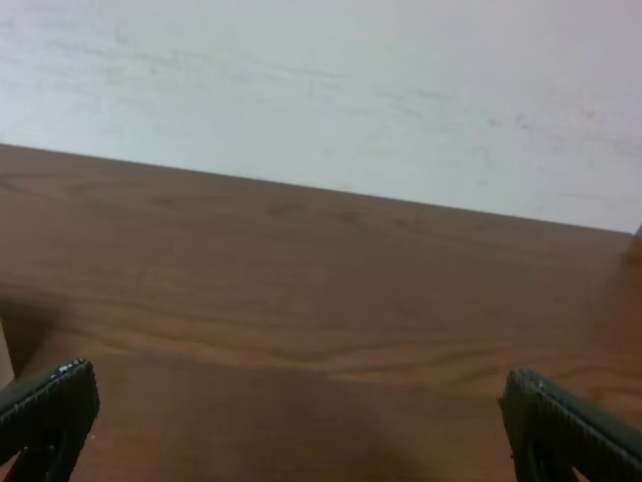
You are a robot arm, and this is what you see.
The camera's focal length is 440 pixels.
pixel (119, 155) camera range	57 centimeters
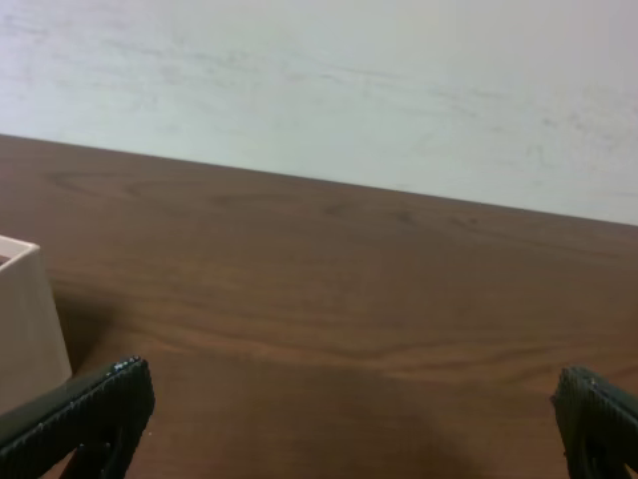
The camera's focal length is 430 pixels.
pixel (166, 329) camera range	34 centimeters
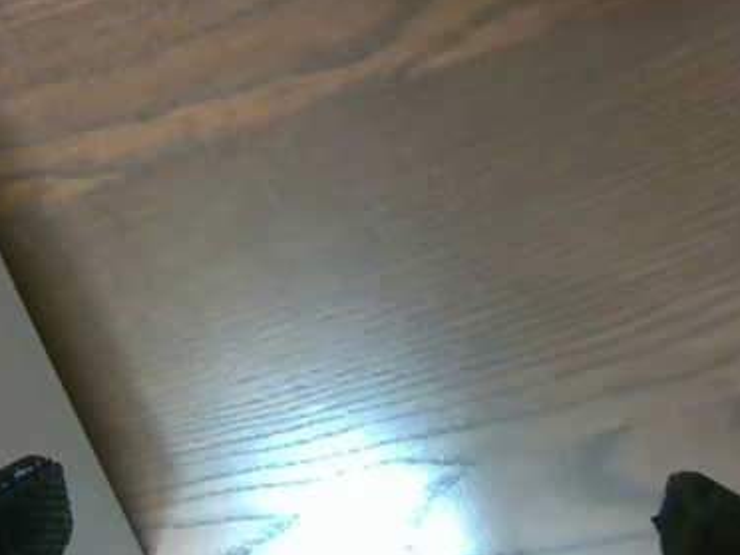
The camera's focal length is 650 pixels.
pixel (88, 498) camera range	29 centimeters
